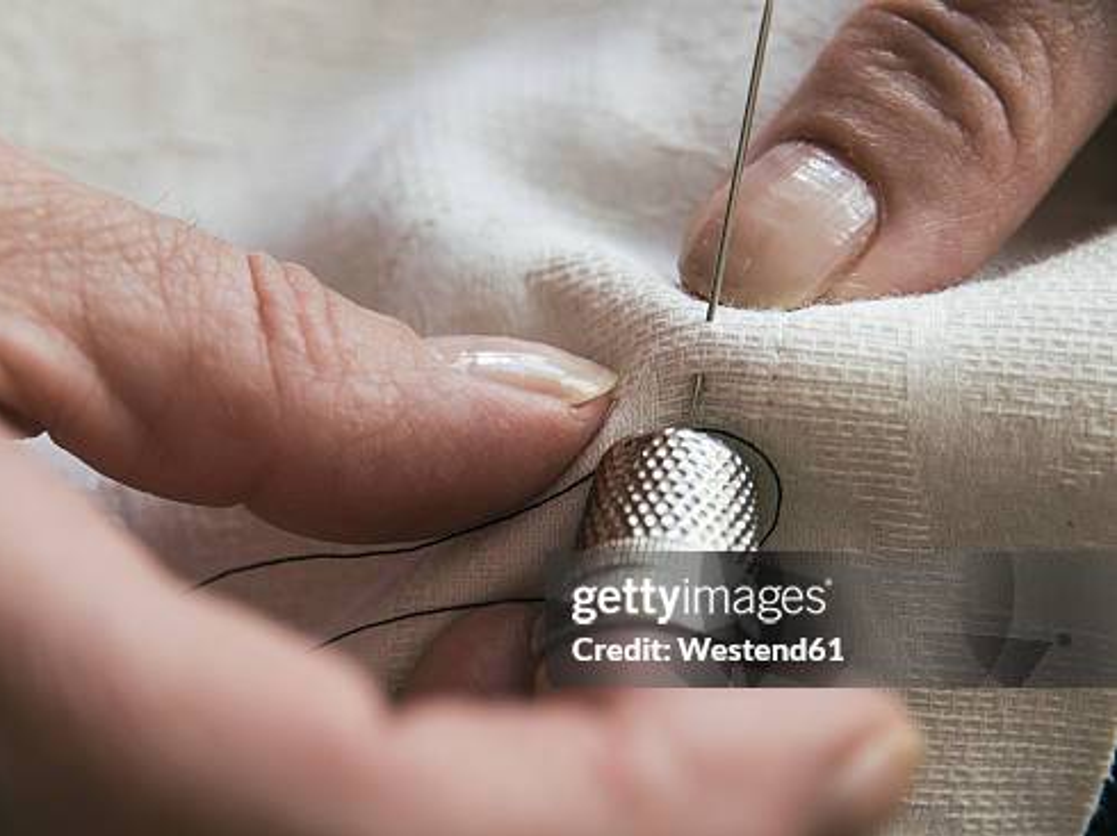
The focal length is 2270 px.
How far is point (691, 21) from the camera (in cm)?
27.2
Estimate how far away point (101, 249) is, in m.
0.220
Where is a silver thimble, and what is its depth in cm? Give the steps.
Pixel: (678, 495)
Edge pixels: (589, 502), (776, 488)
Span in pixels = √((776 - 589)² + (502 - 488)²) = 188 px
Actual span ≈ 1.8 cm
Distance from the camera = focal length · actual span / span in pixels = 2270 · 1.8 / 188 = 21.7 cm
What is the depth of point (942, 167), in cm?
24.9
